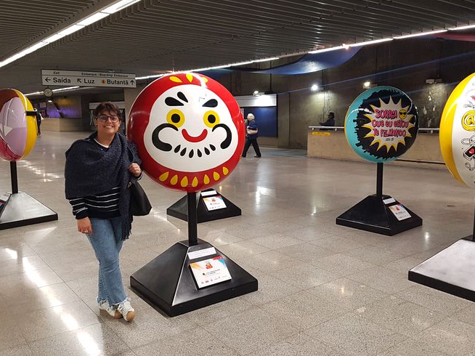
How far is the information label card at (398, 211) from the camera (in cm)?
552.7
